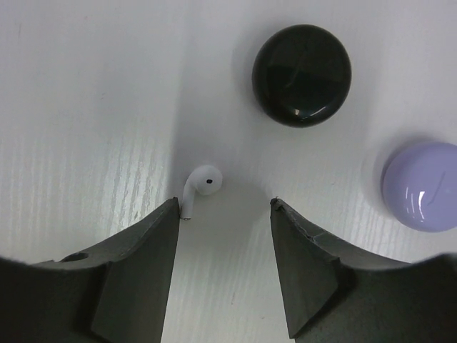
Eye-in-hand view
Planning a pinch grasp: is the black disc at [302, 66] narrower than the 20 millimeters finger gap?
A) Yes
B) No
B
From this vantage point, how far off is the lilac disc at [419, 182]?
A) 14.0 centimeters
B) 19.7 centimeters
A
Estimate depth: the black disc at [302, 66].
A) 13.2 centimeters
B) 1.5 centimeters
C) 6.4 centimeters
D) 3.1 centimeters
A
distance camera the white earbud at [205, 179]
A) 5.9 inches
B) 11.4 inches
A
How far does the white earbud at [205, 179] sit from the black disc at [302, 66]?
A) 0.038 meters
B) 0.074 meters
B
